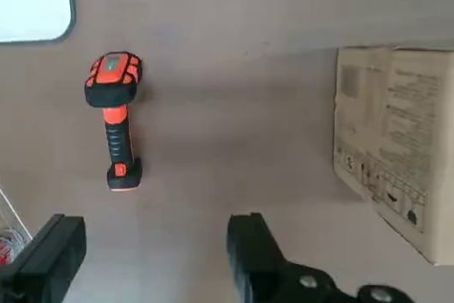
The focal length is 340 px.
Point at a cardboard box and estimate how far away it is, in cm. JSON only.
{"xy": [398, 138], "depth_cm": 35.6}
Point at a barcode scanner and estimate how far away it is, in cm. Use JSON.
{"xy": [113, 117], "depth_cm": 44.9}
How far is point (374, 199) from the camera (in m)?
0.410
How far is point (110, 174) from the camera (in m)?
0.484
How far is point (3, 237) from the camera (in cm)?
56.6
